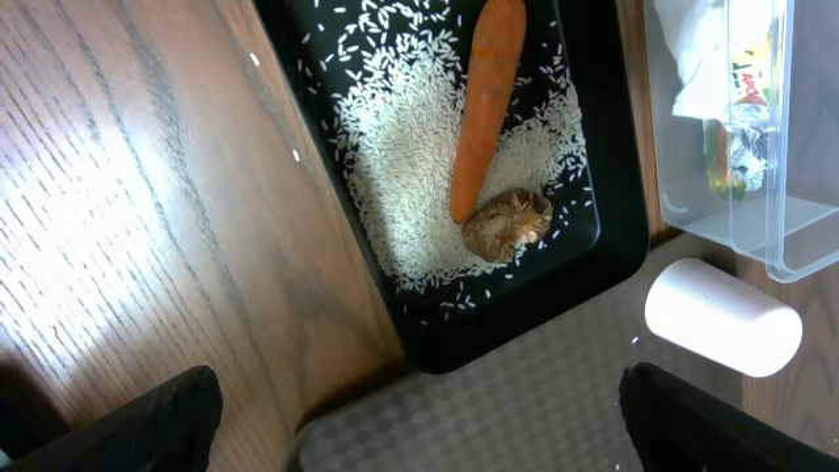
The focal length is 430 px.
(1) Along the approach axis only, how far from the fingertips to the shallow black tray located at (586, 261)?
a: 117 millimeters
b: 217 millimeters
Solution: b
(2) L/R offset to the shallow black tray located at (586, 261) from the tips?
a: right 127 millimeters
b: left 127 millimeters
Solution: a
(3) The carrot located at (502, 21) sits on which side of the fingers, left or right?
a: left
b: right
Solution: b
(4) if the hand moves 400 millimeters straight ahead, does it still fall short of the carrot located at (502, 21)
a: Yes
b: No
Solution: b
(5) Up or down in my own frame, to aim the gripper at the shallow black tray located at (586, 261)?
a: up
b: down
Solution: b
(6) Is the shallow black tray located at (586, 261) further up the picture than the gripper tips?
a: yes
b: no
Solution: a
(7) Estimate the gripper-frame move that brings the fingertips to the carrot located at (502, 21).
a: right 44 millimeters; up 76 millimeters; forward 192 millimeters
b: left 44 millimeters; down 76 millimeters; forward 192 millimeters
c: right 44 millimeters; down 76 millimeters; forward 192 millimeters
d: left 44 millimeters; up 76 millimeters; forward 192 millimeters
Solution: a
